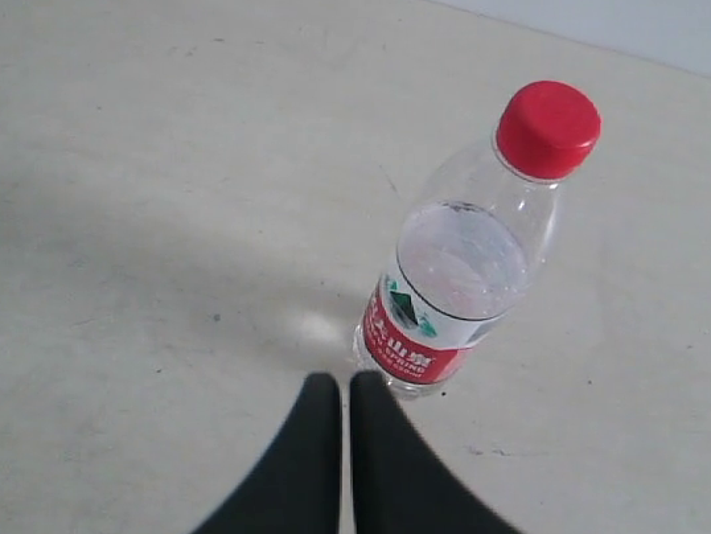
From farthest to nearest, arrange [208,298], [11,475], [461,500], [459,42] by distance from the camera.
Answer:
[459,42] → [208,298] → [11,475] → [461,500]

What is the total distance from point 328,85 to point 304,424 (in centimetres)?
46.3

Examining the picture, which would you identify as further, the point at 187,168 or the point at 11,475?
the point at 187,168

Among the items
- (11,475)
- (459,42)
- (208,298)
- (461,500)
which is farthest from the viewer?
(459,42)

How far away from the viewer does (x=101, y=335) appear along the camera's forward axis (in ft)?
1.287

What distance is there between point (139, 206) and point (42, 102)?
117 mm

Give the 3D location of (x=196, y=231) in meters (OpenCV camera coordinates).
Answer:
(-0.107, -0.024, 0.438)

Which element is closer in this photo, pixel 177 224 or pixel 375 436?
pixel 375 436

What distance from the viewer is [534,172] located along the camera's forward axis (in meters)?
0.229

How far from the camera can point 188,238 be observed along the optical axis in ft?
1.426

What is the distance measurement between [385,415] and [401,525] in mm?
28

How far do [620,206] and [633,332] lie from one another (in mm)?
108

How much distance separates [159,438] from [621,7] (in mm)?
502

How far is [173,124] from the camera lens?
481mm

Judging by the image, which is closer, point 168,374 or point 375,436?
point 375,436

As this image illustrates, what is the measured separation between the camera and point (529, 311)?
17.73 inches

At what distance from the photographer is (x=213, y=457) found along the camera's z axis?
36.8 cm

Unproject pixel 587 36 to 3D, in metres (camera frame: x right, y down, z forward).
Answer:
(0.211, -0.210, 0.591)

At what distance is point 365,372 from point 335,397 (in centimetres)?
1.0

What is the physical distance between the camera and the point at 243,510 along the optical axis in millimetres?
75

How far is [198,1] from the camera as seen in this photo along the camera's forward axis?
1.806 ft

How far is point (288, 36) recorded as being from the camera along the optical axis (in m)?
0.548

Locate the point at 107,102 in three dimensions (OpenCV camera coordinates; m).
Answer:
(-0.184, -0.122, 0.480)
